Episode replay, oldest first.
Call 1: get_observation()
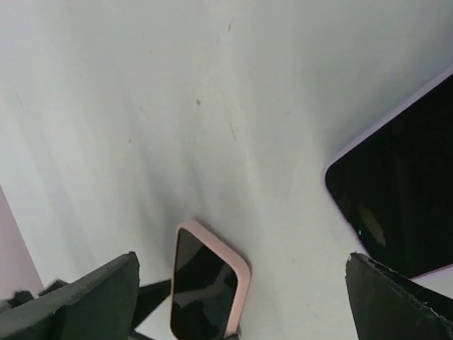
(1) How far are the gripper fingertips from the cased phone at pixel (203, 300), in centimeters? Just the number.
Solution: 19.9
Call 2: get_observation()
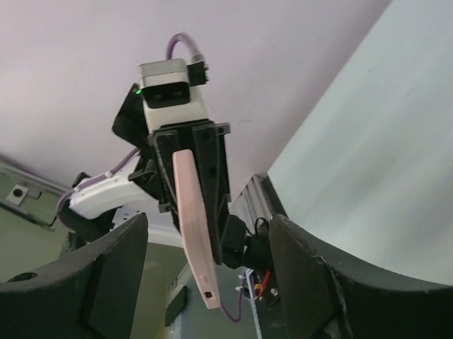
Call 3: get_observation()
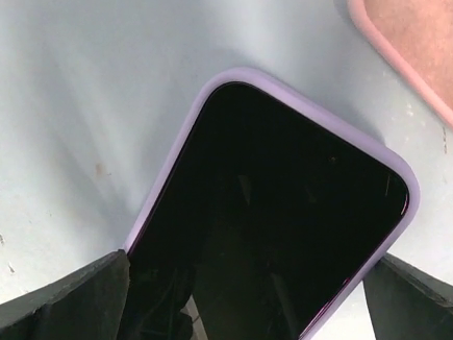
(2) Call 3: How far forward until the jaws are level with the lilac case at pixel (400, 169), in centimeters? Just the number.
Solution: 0.8
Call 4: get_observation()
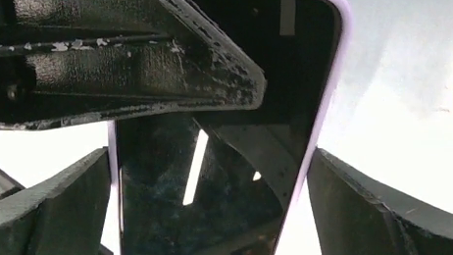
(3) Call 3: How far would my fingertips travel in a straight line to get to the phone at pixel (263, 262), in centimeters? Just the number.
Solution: 0.8
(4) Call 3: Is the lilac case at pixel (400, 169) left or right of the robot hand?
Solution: right
